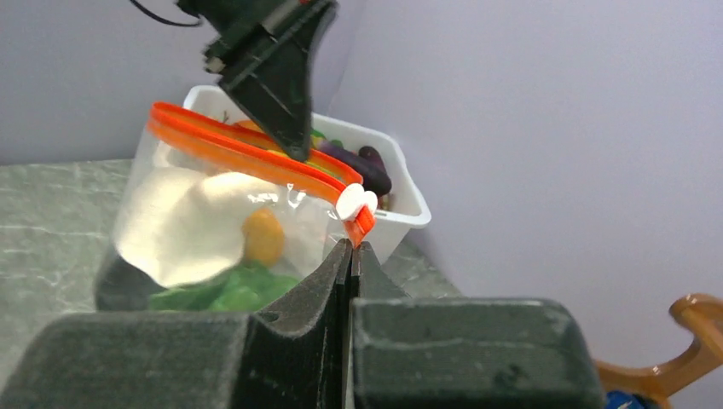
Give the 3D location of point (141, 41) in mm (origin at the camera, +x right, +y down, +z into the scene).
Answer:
(-370, -263, 595)

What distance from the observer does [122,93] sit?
0.626 meters

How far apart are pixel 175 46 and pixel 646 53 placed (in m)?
0.721

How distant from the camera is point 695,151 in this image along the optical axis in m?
0.460

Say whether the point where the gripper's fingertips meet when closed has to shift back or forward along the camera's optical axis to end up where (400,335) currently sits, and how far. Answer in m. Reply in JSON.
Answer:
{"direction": "back", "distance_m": 0.116}

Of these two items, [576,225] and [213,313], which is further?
[576,225]

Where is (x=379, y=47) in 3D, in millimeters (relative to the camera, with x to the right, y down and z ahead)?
(26, -344, 814)

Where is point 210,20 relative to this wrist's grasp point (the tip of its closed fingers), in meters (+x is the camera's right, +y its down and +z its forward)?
(-0.102, -0.143, 0.101)

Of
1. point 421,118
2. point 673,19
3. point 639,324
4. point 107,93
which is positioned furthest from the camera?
point 421,118

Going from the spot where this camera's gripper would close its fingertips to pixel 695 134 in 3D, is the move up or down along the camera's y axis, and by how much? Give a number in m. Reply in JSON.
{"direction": "up", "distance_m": 0.105}

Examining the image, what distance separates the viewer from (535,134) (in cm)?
59.9

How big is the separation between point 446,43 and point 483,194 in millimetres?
294

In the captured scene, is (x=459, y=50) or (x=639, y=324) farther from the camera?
(x=459, y=50)

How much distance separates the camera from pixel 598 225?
0.549 meters

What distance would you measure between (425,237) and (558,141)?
0.321m

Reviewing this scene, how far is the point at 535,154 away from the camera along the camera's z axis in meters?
0.603

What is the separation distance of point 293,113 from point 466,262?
21.17 inches

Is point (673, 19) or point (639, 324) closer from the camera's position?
point (673, 19)

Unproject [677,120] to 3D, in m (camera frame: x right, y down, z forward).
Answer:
(0.396, -0.105, 0.468)

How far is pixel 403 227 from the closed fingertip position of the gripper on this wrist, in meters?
0.456

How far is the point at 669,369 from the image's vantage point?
16.73 inches

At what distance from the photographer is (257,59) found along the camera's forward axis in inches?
9.76

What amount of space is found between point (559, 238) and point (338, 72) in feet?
2.028

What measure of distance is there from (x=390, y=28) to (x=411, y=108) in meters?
0.182

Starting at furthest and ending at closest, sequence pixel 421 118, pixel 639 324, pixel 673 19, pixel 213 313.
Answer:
pixel 421 118 > pixel 639 324 > pixel 673 19 > pixel 213 313

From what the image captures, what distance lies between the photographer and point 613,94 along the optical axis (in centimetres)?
51.4

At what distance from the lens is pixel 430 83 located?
2.395ft
